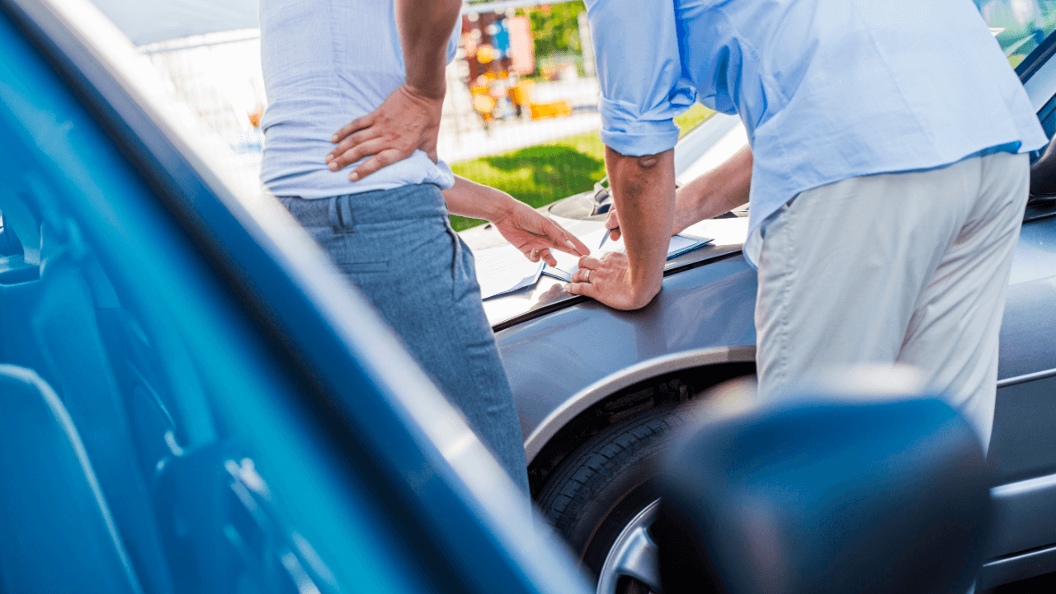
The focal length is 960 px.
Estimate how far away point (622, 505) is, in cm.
151.1
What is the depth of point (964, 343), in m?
1.252
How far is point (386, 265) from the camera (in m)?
1.185
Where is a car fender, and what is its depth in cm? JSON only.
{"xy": [626, 345], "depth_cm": 154.7}
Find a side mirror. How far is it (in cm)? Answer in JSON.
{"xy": [826, 500], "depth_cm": 77.3}
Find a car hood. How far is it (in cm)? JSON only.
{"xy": [557, 288], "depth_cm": 169.9}
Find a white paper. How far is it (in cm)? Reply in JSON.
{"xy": [613, 245], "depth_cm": 182.0}
